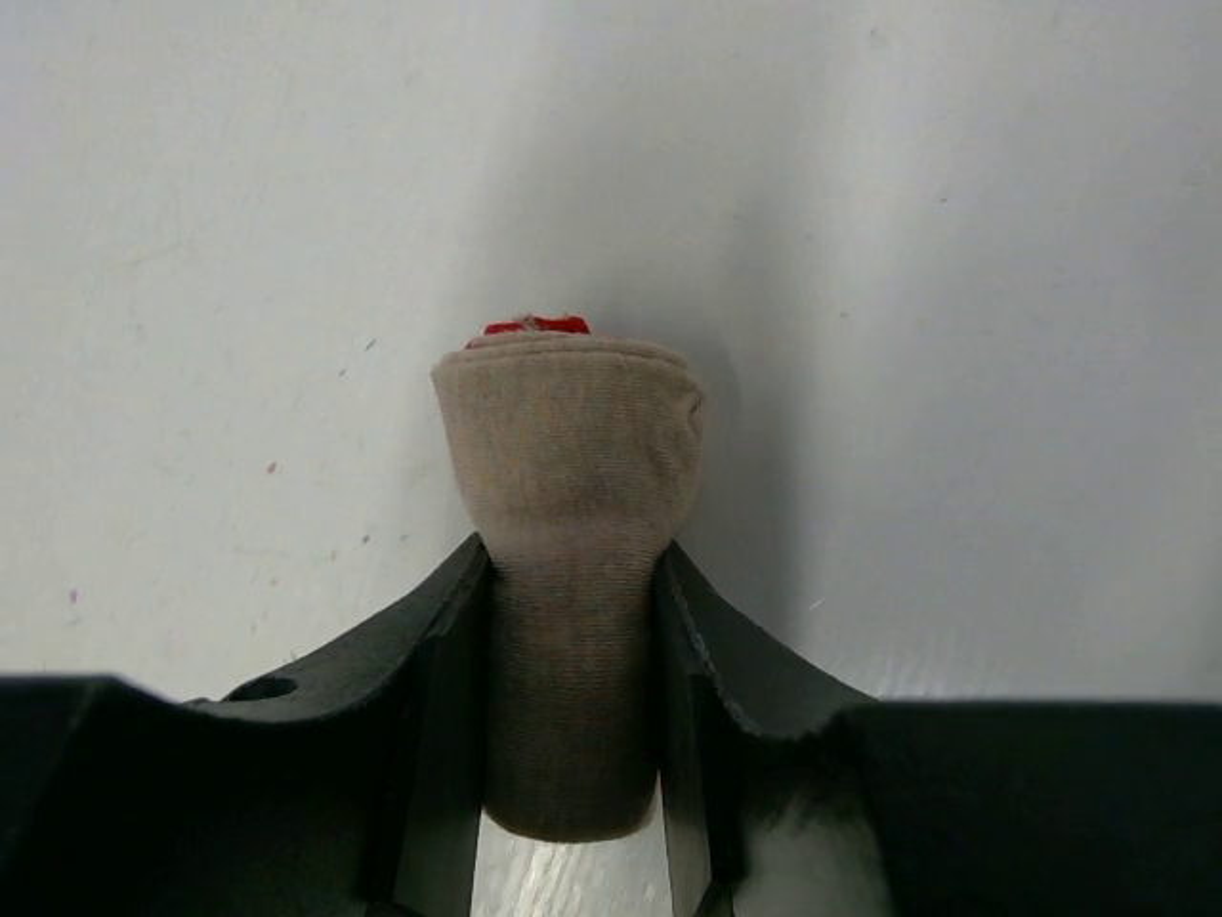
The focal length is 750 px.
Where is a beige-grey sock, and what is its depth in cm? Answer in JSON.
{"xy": [569, 428], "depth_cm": 12.5}
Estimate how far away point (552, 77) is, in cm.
17.8
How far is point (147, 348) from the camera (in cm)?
19.5
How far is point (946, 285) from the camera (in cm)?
15.5
